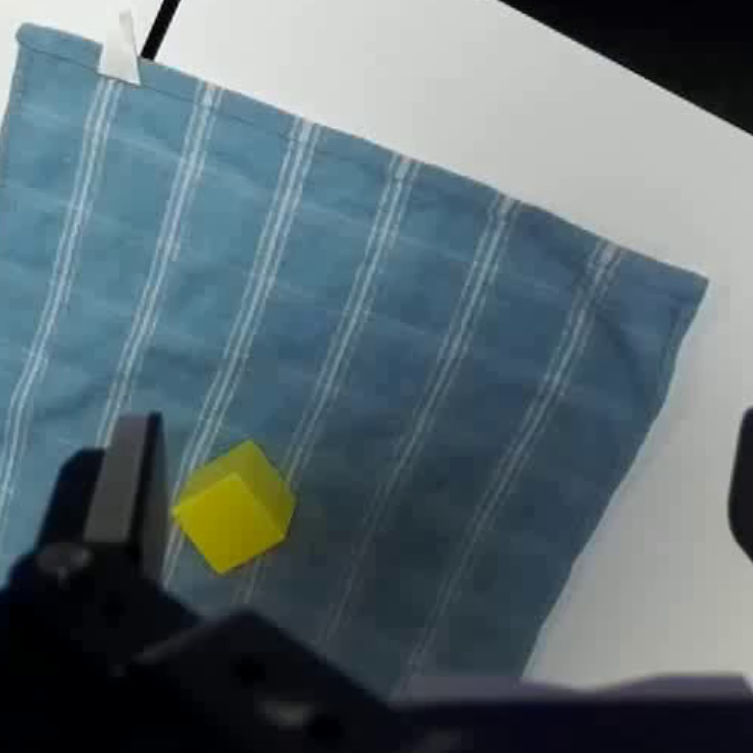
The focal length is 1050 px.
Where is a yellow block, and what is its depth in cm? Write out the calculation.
Position in the image: (235, 500)
Endpoints: (192, 541), (278, 474)
Span in the image = √((278 − 192)² + (541 − 474)²) = 109 px
True span ≈ 6.3 cm
Distance = focal length × true span / span in the image = 1050 × 6.3 / 109 = 60.7 cm
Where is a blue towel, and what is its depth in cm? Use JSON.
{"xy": [243, 274], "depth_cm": 60.3}
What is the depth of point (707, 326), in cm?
55.7
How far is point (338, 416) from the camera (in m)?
0.61
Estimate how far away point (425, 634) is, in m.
0.65
